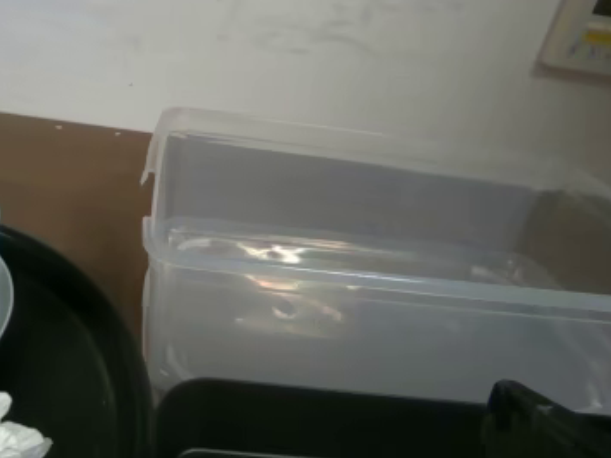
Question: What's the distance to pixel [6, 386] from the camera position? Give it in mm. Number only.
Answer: 275

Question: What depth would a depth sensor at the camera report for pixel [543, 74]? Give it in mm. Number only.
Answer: 634

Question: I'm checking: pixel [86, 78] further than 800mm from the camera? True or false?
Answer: False.

